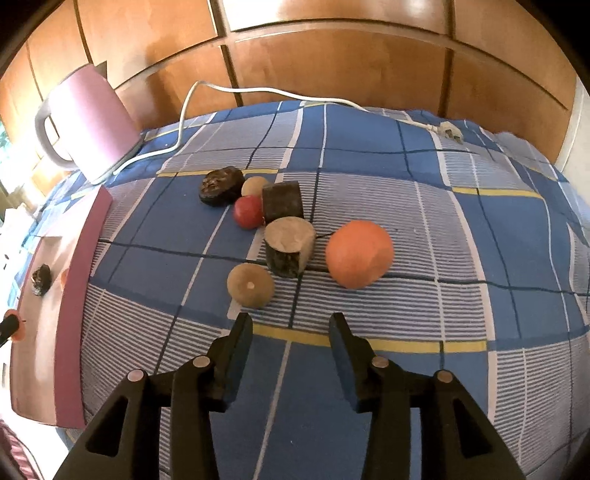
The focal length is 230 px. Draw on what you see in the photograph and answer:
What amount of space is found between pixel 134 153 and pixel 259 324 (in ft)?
1.351

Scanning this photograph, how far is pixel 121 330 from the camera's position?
0.131 m

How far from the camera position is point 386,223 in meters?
0.161

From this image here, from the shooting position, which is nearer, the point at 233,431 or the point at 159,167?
the point at 233,431

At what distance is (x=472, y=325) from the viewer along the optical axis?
10.5 centimetres

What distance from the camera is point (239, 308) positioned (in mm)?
137

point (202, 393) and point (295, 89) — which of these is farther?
point (295, 89)

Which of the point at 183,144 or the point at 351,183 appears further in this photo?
the point at 183,144

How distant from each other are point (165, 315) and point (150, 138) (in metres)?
0.408

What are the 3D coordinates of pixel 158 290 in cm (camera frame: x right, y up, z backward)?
(-9.9, -2.5, -14.9)

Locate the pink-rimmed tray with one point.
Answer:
(72, 295)

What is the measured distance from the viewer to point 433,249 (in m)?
0.143

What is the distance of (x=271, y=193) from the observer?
0.148 metres

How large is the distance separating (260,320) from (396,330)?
8.1 centimetres

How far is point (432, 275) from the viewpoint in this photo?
5.16 inches

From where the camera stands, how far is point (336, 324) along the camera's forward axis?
0.102m

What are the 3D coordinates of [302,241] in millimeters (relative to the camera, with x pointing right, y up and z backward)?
(7, 9, -134)
